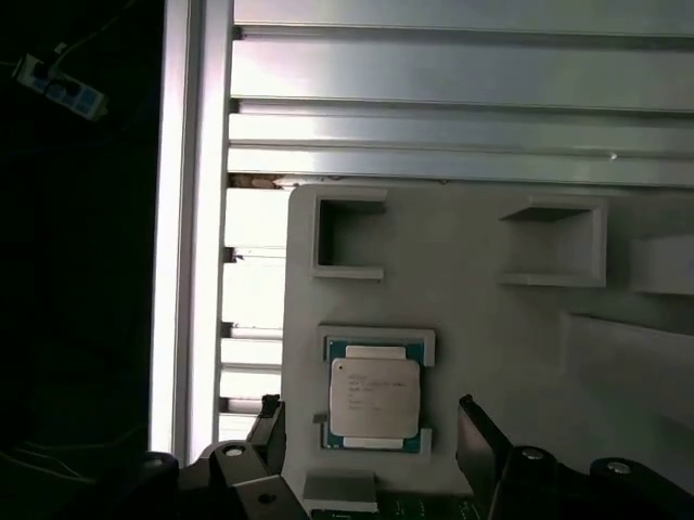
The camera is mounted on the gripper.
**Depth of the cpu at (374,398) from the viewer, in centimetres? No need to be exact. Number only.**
21

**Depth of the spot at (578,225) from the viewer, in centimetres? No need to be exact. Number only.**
19

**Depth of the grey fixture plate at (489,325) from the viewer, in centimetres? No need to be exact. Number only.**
22

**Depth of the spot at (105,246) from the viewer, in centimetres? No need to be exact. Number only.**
105

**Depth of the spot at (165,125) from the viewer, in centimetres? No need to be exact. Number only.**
23

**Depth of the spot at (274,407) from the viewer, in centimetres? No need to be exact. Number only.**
14

